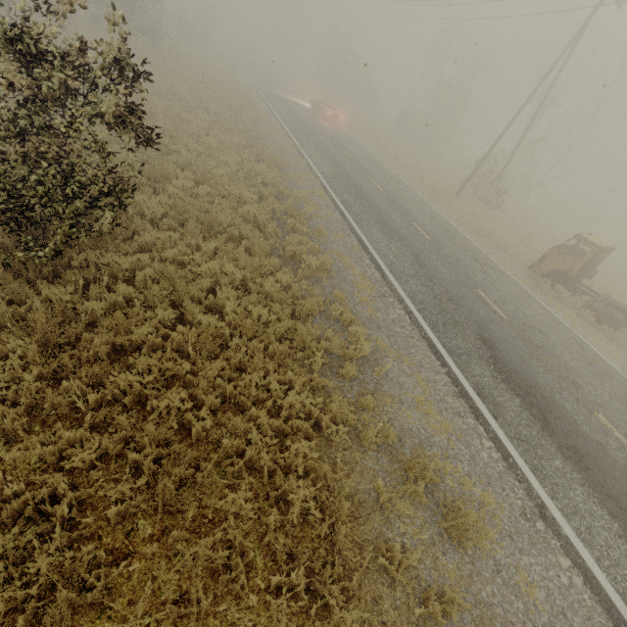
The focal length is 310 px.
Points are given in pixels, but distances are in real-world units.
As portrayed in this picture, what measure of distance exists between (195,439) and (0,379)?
9.53 ft

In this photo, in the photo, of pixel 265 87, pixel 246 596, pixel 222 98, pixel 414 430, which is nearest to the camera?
pixel 246 596

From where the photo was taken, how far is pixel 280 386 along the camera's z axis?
5.74 meters

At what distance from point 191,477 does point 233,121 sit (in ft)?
61.0

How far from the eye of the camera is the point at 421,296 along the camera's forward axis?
389 inches

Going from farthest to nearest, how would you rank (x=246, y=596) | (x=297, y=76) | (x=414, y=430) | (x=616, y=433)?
(x=297, y=76) > (x=616, y=433) > (x=414, y=430) > (x=246, y=596)

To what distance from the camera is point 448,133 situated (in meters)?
32.8

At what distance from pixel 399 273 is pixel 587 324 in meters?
8.86

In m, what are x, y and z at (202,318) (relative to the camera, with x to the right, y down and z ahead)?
(-2.19, 0.11, 6.16)

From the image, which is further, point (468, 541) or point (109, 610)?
point (468, 541)

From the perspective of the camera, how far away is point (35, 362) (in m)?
4.87

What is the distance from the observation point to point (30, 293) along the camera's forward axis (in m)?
5.62

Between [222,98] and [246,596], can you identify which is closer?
[246,596]

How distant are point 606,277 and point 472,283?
14296mm

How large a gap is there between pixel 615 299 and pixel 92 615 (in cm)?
2020

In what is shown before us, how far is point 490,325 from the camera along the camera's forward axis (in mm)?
9727

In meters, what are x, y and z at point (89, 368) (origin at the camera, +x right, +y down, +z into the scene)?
(-3.39, 0.84, 4.74)

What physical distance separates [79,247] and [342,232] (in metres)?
8.28

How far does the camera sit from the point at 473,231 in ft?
58.9

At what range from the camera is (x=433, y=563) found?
4527 mm

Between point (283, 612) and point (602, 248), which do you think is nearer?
point (283, 612)
